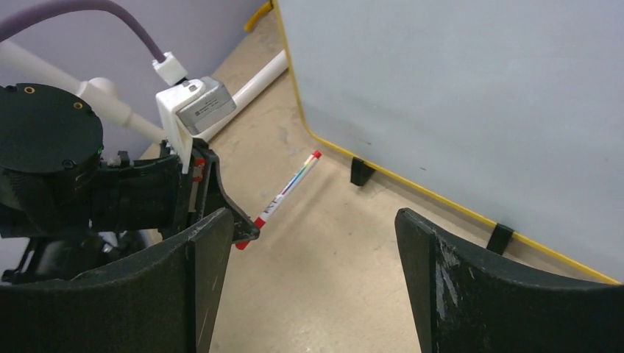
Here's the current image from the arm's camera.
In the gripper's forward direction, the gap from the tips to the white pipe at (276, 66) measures 39.8 cm.
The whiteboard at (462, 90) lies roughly 14.7 cm from the fingertips.
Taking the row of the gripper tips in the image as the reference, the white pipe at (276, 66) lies above it.
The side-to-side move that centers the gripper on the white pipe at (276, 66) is 6.4 cm left.
